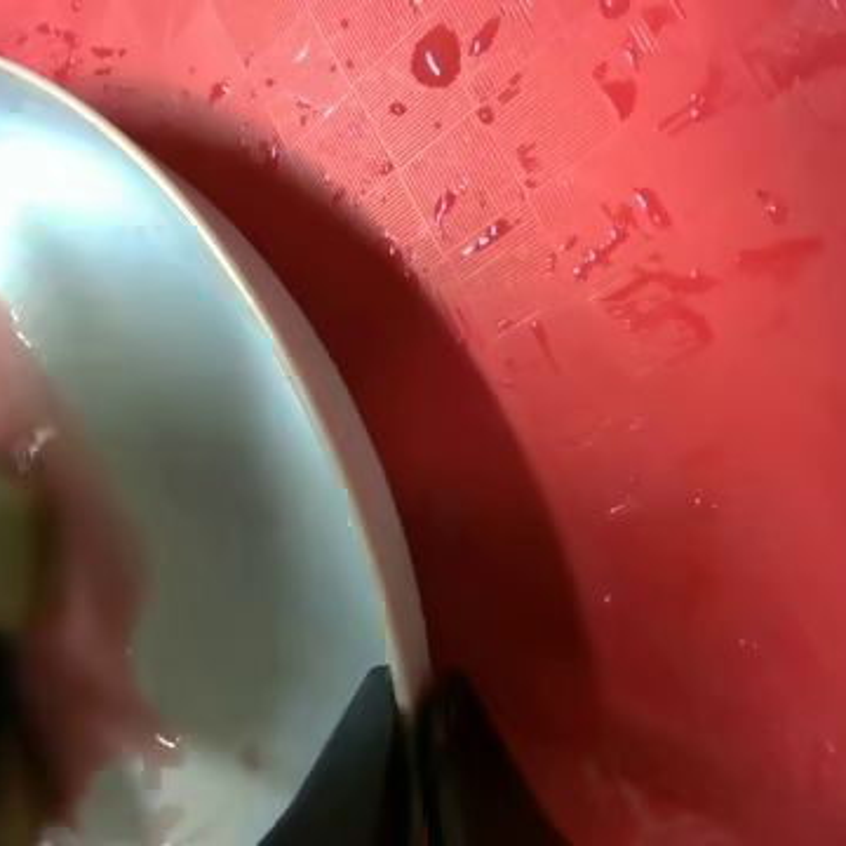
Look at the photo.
Operator: If the gripper wants to steer clear of the wet tray at [800, 424], which way should it move laterally?
Robot: left
Operator: Are the fingers to the right of the plate at [191, 353]? Answer yes or no.
Robot: yes
Operator: Toward the wet tray at [800, 424]: does the plate at [191, 353] go closer to the camera or farther from the camera?
Robot: closer
